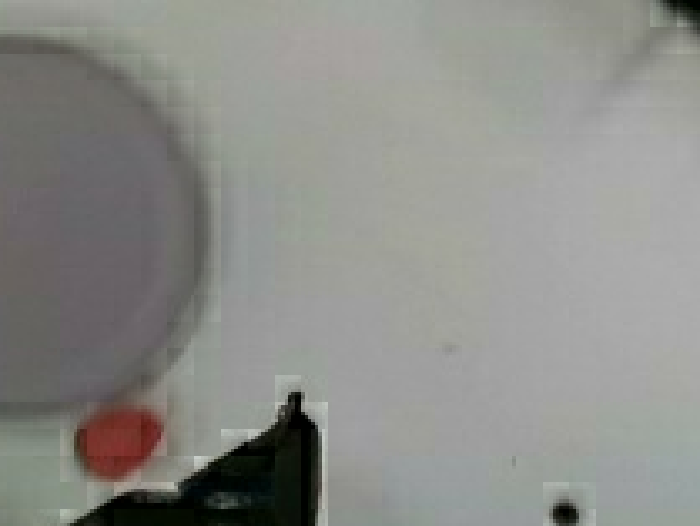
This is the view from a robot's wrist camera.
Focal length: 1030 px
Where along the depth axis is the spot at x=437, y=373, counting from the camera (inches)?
24.0 inches
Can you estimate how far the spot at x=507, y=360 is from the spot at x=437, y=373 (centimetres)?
4.3 centimetres
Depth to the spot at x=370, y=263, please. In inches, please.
23.9 inches
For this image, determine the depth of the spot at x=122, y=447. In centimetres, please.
59.6 centimetres
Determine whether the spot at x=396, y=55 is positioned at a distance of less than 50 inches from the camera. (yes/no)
Yes
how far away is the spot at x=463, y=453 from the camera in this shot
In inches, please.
24.1 inches
